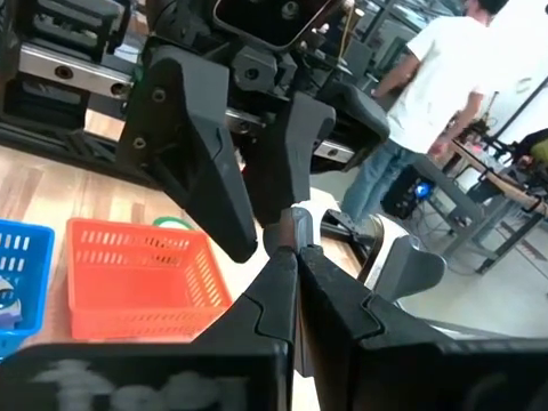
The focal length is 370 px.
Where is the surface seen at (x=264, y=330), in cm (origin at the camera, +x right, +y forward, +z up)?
(-0.2, 6.1, -2.0)

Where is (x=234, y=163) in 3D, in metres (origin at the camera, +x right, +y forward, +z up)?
(-0.014, 0.131, 0.015)

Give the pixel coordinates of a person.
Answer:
[425, 97]

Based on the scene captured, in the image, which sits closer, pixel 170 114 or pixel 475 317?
pixel 170 114

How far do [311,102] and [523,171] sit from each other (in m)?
3.694

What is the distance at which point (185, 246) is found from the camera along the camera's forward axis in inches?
17.22

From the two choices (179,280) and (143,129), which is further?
(179,280)

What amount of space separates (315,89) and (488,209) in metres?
3.298

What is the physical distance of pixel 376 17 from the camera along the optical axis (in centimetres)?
463.1

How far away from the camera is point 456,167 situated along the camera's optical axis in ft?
11.920

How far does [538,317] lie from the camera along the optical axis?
3.117 m

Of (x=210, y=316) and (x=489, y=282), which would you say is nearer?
(x=210, y=316)

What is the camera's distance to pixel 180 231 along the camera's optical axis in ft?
1.403

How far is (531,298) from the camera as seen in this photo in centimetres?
340.4

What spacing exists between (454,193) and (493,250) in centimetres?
71.3

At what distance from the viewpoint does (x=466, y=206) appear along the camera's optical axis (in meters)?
3.091

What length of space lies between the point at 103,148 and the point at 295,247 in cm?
49.4

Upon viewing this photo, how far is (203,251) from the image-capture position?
431mm
